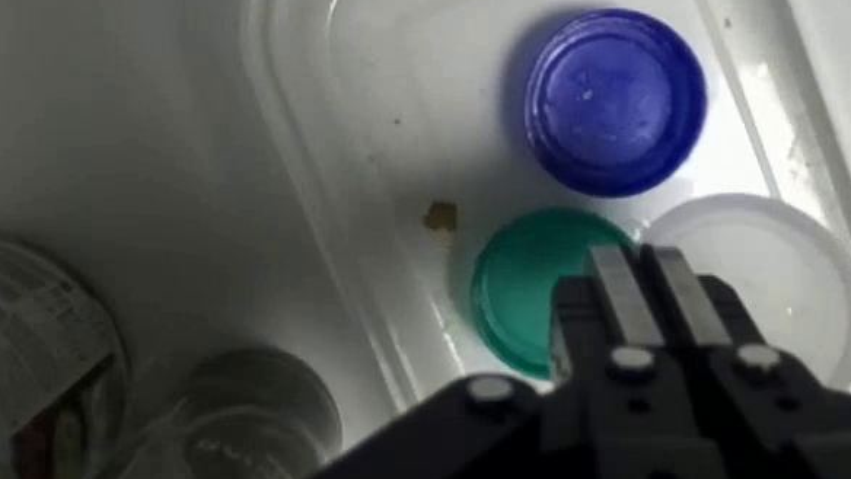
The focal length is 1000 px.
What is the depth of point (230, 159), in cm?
23.0
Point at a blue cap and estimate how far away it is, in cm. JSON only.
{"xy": [614, 105], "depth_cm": 22.0}
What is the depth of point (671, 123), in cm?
22.0
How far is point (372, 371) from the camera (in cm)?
23.7
